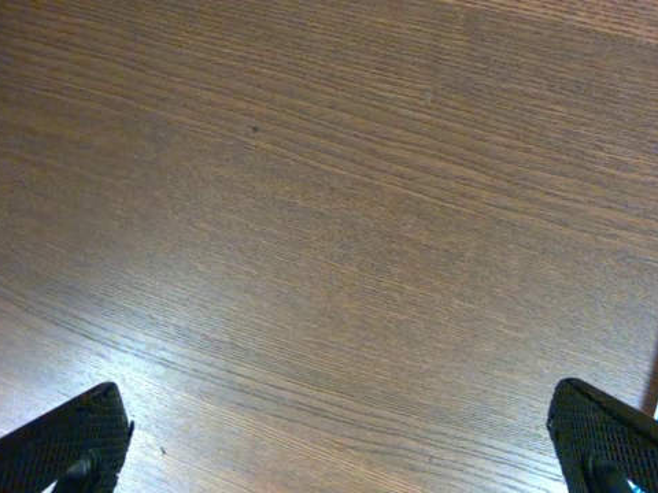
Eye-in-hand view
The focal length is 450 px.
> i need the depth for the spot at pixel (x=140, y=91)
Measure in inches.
11 inches
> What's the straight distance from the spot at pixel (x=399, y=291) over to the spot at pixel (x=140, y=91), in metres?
0.21 metres
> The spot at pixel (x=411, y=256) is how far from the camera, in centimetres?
26 centimetres
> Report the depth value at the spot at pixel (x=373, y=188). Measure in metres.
0.26 metres
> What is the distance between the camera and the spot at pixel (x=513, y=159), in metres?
0.24 metres
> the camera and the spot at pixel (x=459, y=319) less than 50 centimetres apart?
yes
